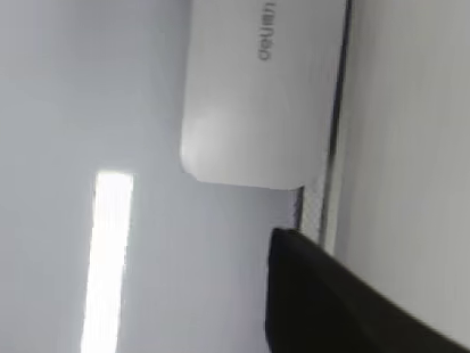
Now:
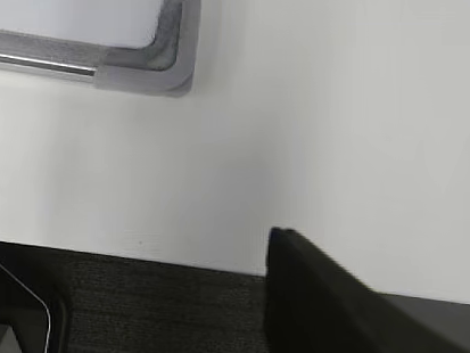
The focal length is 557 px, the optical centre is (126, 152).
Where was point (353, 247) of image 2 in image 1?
out of view
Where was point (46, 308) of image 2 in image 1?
hidden
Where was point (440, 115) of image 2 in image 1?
out of view
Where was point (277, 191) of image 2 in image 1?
out of view
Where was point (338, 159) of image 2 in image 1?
out of view
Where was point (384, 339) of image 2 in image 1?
on the gripper
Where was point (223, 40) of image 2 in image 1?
out of view
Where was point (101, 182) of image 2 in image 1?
out of view
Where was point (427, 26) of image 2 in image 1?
out of view
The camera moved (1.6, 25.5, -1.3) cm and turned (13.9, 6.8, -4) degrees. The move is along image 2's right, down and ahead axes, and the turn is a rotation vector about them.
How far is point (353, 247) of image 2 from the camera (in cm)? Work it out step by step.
Match in image 1: out of view, so can't triangulate
Depth: about 27.0 cm
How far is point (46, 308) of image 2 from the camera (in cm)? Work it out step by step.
Match in image 1: hidden, so can't triangulate
Depth: about 95.4 cm
